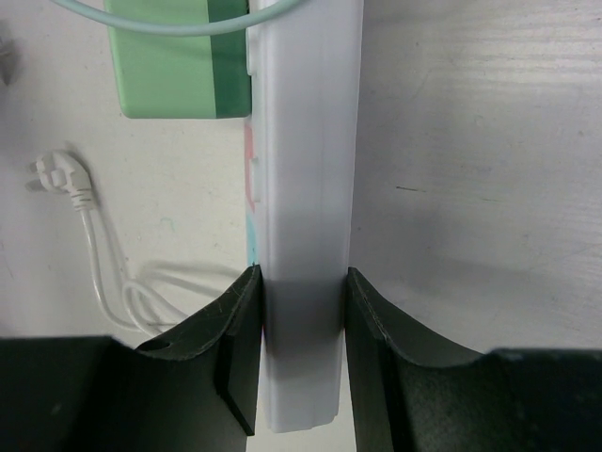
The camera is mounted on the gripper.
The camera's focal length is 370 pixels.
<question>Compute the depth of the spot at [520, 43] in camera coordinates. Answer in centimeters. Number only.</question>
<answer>13.1</answer>
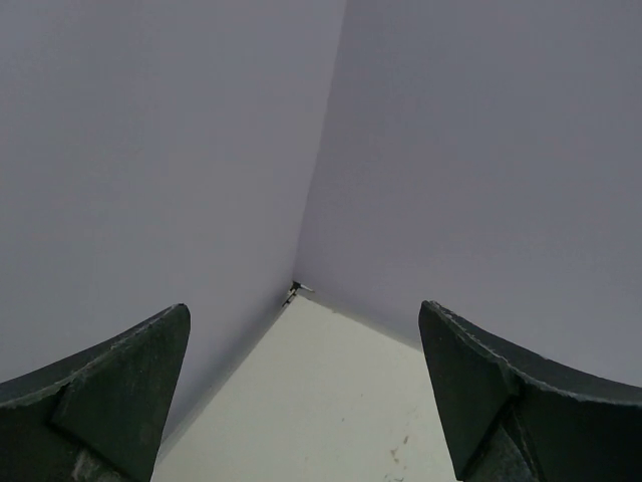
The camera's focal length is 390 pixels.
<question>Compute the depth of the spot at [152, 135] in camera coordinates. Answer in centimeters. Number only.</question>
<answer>34.3</answer>
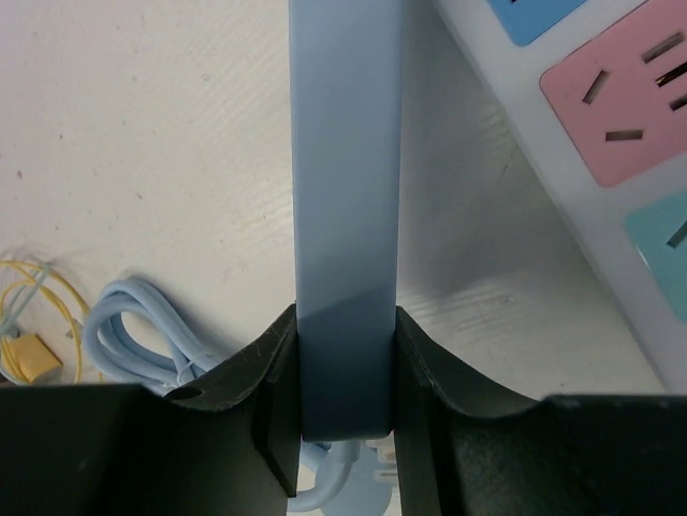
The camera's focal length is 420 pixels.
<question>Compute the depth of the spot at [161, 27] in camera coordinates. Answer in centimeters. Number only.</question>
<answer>19.6</answer>
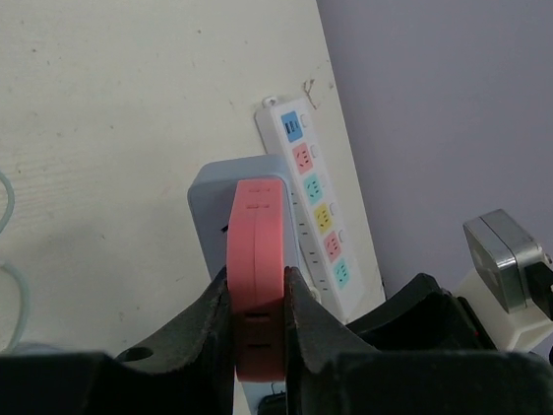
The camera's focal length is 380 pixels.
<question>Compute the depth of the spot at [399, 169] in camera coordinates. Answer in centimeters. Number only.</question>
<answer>67.4</answer>
